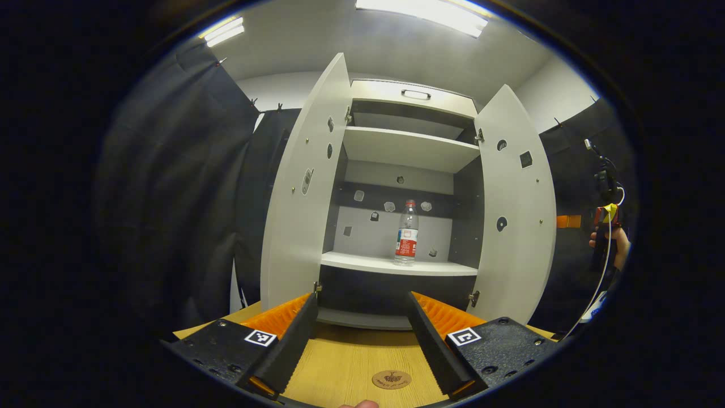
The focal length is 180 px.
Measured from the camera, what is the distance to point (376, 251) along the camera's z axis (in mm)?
718

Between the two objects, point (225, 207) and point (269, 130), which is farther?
point (269, 130)

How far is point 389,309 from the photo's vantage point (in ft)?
1.759

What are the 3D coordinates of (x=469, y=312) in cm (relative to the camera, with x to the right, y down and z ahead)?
(31.8, 35.3, 37.6)

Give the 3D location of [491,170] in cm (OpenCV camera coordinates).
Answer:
(38.8, -12.2, 42.9)

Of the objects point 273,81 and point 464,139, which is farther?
point 273,81

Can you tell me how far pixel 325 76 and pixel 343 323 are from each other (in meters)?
0.699

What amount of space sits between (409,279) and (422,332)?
2.111 feet

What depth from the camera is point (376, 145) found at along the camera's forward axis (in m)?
0.612

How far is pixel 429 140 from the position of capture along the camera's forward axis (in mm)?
518

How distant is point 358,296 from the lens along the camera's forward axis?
25.19 inches

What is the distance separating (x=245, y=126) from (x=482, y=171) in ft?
4.196

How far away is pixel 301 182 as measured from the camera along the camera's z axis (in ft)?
0.943

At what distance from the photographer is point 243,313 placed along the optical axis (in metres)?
0.477

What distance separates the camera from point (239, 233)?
866mm

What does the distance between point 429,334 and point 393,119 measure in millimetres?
756

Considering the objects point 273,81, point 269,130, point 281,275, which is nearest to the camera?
point 281,275
